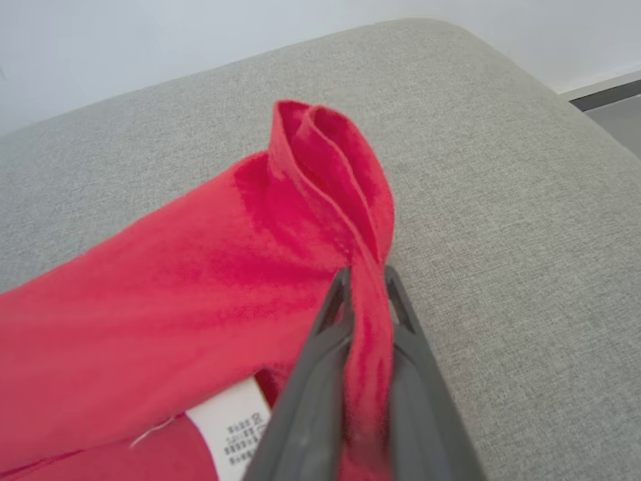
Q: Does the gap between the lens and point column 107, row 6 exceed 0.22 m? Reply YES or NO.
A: YES
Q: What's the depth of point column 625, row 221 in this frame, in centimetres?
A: ~16.7 cm
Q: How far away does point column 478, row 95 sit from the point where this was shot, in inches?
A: ~10.7 in
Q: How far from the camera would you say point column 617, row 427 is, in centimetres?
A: ~11.2 cm
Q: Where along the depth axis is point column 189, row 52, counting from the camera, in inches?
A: ~19.9 in
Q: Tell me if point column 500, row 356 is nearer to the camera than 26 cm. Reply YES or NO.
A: YES
